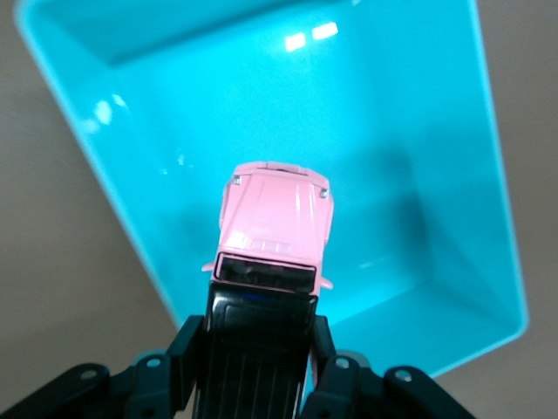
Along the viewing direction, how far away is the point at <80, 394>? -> 3.9 inches.
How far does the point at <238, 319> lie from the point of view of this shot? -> I'd say 5.4 inches.
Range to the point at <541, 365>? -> Around 17.6 inches.
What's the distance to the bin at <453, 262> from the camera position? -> Looks like 12.6 inches.
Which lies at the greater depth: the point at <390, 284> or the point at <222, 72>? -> The point at <390, 284>.
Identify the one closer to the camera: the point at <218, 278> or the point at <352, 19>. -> Going with the point at <218, 278>.
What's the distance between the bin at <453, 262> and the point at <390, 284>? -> Roughly 2.5 inches.
